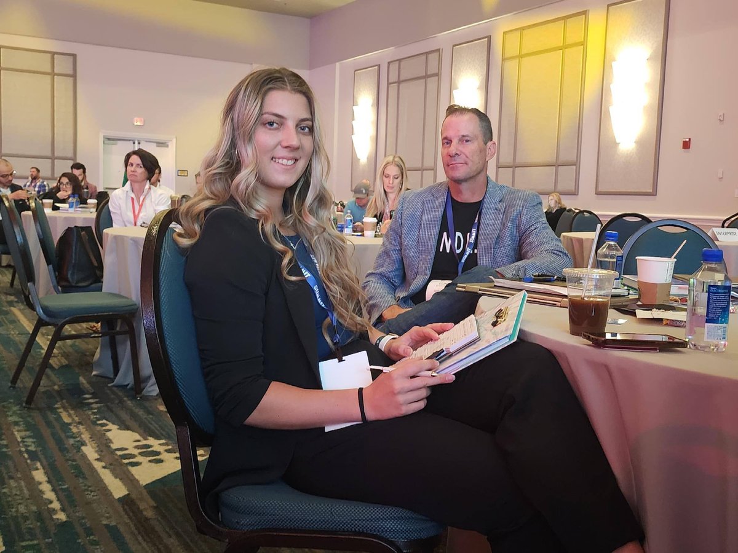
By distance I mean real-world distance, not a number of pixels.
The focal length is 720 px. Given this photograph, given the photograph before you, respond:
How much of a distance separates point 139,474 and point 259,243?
175 cm

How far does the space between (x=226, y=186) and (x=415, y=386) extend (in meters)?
0.59

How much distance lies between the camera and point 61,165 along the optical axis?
43.9ft

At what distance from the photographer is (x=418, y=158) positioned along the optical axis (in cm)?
1242

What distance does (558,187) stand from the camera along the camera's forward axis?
32.3 feet

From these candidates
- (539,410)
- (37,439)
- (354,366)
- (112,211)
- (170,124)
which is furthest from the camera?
(170,124)

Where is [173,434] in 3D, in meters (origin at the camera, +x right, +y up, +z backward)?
(-0.89, -0.72, -3.24)

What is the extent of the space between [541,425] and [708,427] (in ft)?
0.87

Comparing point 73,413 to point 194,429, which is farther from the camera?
point 73,413

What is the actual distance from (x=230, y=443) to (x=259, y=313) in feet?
0.85

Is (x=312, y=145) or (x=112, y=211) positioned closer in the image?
(x=312, y=145)

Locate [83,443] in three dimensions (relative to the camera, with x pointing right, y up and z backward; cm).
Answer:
(-124, -72, -311)

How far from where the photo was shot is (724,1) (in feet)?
25.8

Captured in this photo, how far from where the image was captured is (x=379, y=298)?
2.95 meters

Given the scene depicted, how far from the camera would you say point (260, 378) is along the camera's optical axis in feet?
4.31

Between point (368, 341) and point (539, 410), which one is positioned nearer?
point (539, 410)

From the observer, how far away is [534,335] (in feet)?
4.77

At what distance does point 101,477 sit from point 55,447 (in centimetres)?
44

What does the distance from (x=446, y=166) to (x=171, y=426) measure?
1.73 m

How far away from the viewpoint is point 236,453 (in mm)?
1355

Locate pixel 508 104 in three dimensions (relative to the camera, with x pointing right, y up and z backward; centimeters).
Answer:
(207, 257, -1066)

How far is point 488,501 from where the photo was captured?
122 centimetres

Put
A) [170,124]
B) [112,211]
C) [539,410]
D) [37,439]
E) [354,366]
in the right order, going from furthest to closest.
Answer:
[170,124] > [112,211] > [37,439] > [354,366] > [539,410]
